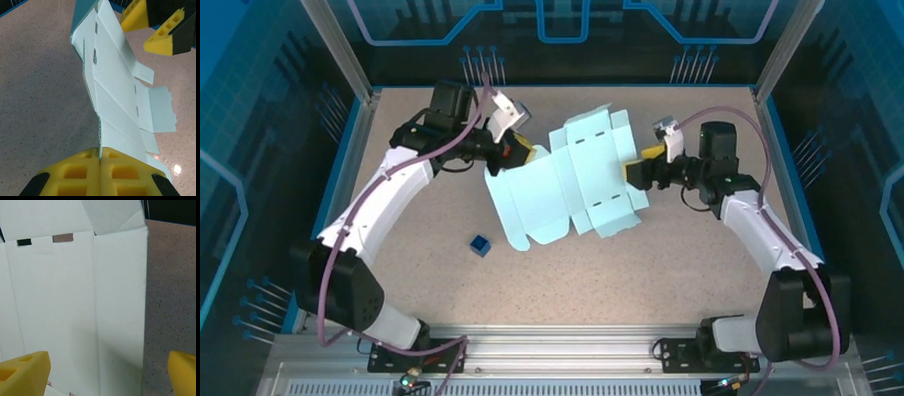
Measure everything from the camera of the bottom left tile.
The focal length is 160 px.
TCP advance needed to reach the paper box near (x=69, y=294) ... 0.041 m.
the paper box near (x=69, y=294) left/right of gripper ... Left.
